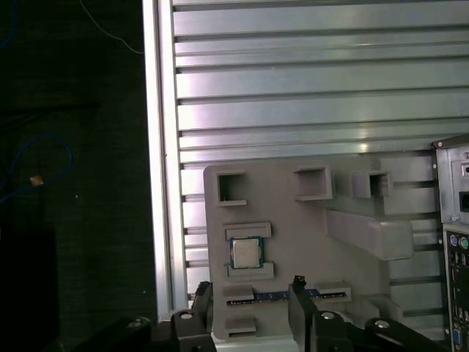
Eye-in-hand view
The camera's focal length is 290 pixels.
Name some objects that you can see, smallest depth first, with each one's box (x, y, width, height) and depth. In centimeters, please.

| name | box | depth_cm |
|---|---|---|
| blue RAM stick | [226, 289, 120, 17] | 33.3 |
| CPU processor chip | [230, 237, 33, 31] | 33.6 |

